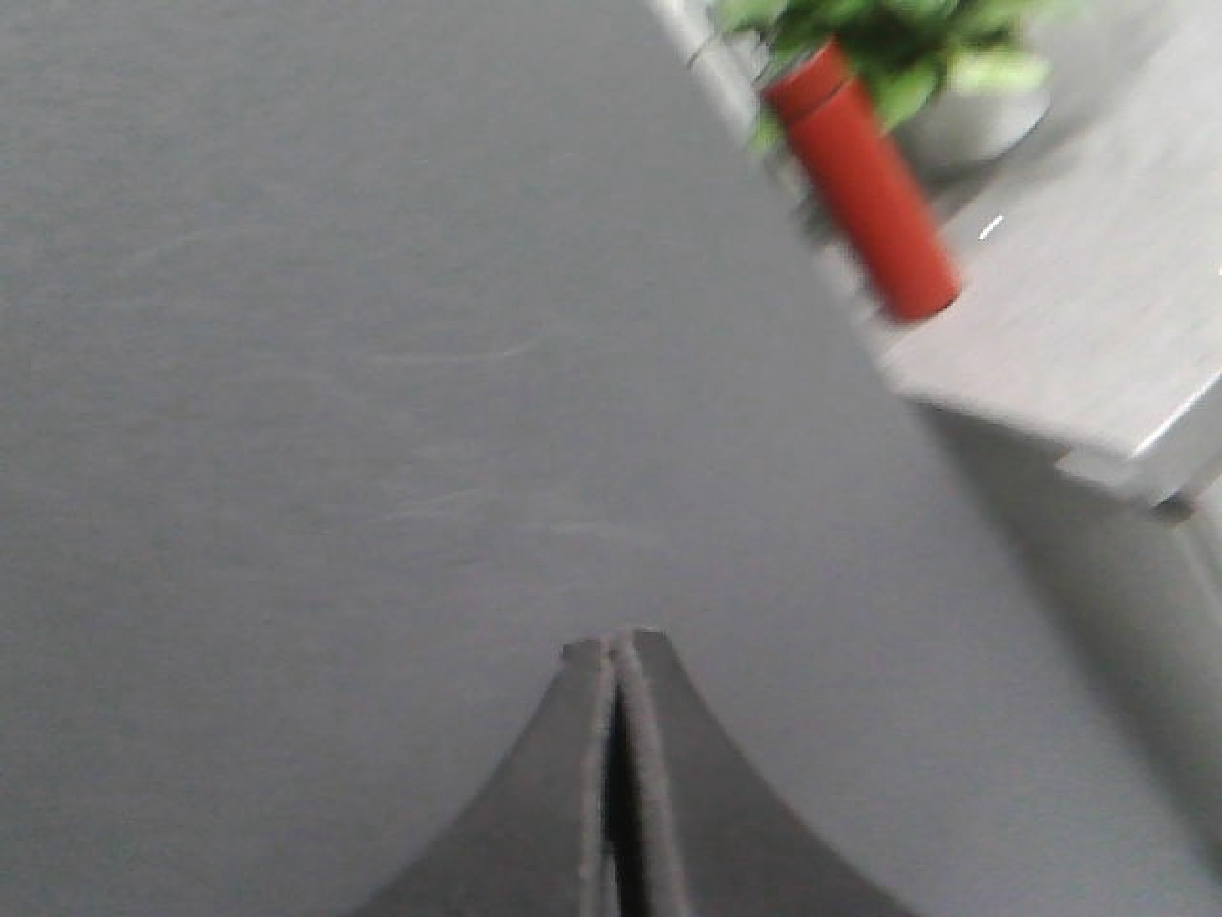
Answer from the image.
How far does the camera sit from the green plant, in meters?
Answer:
0.769 m
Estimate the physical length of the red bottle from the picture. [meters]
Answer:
0.214 m
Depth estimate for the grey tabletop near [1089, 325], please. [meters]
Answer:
0.604 m
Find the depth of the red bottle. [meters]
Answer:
0.677 m
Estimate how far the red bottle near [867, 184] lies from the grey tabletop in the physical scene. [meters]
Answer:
0.180 m
